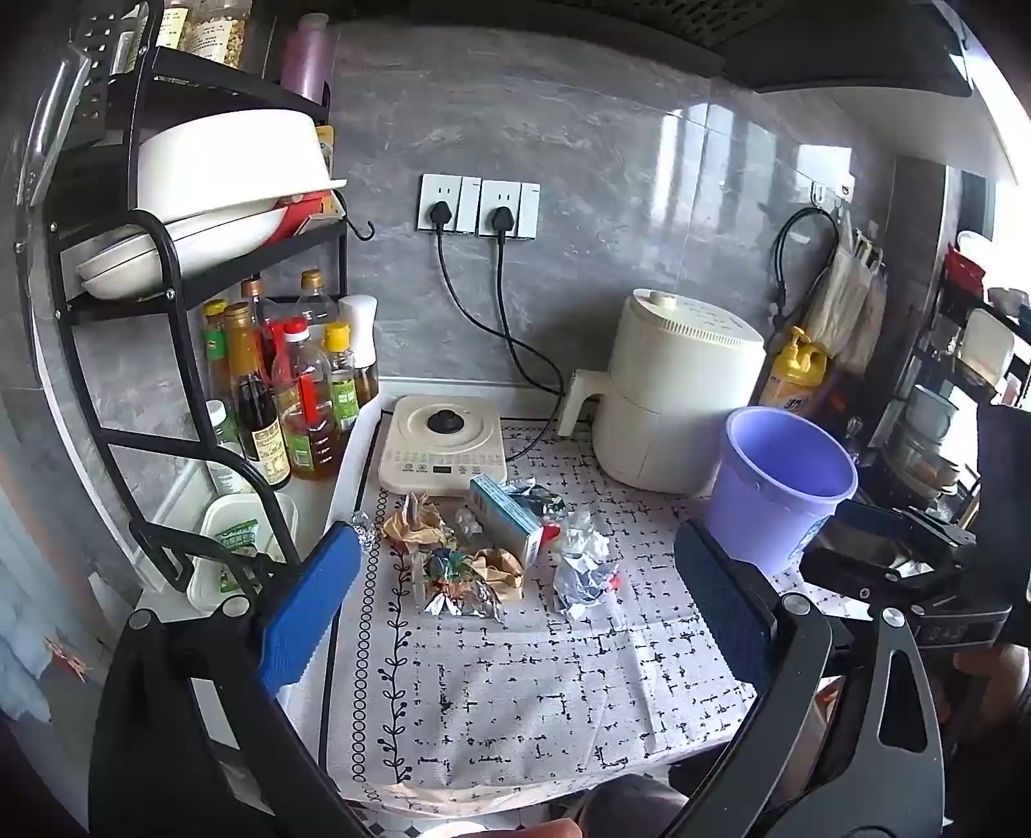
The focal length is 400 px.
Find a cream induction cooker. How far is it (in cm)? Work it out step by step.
Location: (442, 440)
Opposite edges: (384, 443), (502, 448)
Size in pixels = sqrt((502 - 384)^2 + (448 - 443)^2) = 118 px
True size ≈ 16.9 cm
Depth = focal length * true size / size in pixels = 400 * 16.9 / 118 = 57.3 cm
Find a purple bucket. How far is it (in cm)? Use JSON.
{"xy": [760, 513], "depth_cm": 36.5}
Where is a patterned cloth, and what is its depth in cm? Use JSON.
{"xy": [456, 717], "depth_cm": 26.6}
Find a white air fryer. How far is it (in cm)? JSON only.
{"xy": [685, 365], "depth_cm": 44.7}
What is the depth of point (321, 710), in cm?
24.3
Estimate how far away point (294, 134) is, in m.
0.208
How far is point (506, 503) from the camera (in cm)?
42.4
